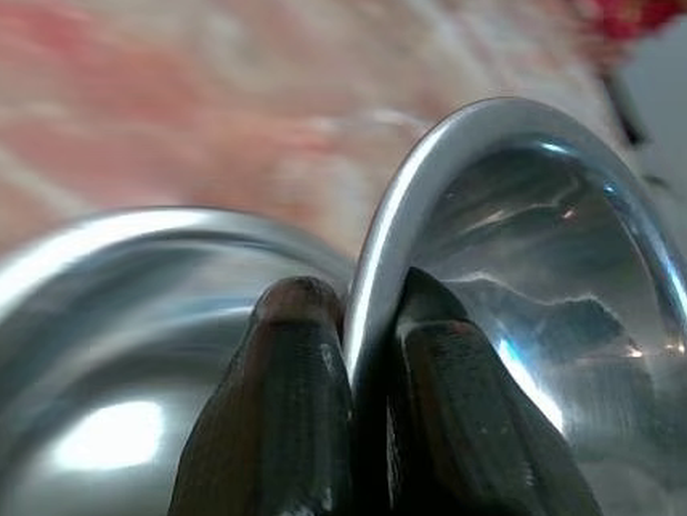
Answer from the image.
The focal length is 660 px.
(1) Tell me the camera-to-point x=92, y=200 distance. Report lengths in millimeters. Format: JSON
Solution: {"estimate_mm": 203}
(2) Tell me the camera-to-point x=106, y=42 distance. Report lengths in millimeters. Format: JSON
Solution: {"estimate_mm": 242}
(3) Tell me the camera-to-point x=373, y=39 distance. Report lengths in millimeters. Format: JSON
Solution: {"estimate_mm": 397}
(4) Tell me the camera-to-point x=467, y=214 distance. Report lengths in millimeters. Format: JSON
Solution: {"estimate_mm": 136}
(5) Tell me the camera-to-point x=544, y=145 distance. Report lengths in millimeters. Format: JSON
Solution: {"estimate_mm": 130}
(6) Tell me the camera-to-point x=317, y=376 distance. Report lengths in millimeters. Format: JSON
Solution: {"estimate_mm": 67}
